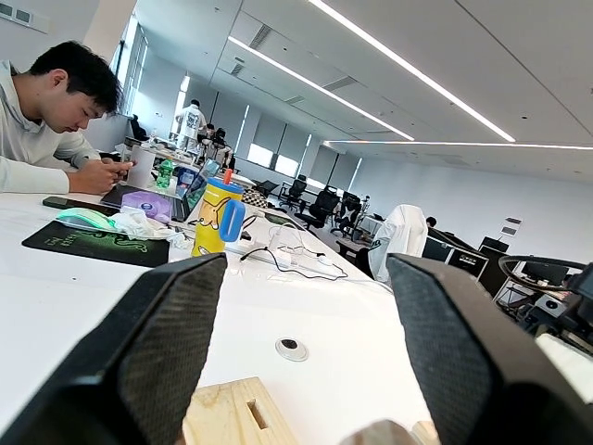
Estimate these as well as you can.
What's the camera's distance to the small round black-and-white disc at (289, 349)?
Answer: Maybe 18in.
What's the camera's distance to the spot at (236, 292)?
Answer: Maybe 24in.
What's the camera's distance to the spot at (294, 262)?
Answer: Maybe 38in.
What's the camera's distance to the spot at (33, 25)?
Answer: Maybe 64in.
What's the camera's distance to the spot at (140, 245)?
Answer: Maybe 26in.
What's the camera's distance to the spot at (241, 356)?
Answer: Maybe 16in.
